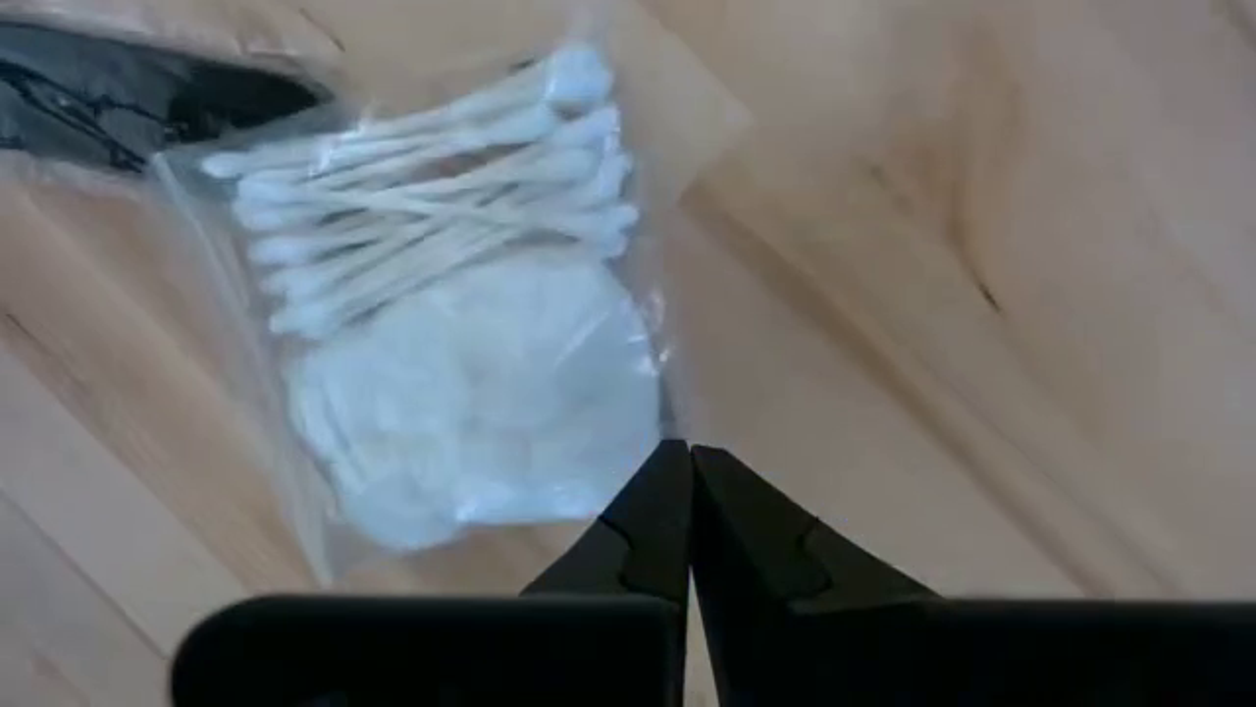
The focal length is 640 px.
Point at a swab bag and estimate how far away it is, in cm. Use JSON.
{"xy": [462, 336], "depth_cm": 13.0}
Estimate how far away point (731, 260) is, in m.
0.119
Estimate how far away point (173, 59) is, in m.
0.139
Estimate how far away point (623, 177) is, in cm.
12.0
